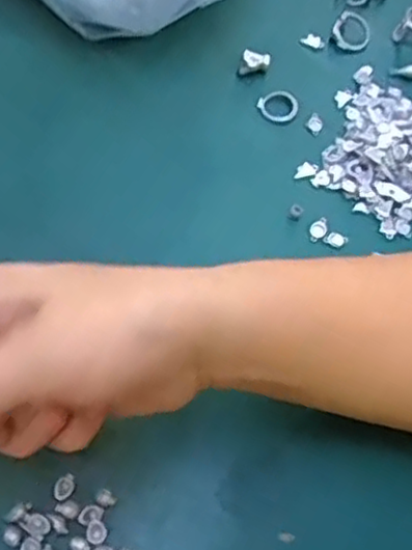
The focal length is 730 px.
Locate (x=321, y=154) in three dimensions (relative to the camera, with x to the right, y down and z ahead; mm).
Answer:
(63, -66, 396)

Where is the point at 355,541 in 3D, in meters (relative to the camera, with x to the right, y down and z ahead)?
(0.063, 0.111, 0.303)

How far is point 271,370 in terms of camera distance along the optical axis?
10.71 inches

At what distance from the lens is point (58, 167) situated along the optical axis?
0.39 m

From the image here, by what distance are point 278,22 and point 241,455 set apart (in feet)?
0.86

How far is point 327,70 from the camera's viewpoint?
1.407 ft

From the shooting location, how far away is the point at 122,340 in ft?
0.78

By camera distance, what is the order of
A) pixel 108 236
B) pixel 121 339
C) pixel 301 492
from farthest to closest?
pixel 108 236 > pixel 301 492 > pixel 121 339

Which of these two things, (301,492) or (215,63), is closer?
(301,492)

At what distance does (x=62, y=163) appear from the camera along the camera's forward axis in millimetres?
387

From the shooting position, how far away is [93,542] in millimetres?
296

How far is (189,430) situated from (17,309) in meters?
0.11

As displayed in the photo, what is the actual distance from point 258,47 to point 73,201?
0.488 ft

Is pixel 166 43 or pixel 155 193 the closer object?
pixel 155 193

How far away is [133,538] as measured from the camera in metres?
0.30

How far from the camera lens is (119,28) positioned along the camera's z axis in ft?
1.32

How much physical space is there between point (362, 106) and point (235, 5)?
105mm

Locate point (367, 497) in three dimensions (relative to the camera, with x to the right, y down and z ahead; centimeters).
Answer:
(6.9, 9.5, 30.9)

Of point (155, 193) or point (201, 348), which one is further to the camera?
point (155, 193)

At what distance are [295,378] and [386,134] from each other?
0.18m

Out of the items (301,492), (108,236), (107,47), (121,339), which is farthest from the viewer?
(107,47)

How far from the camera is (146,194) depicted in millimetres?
385
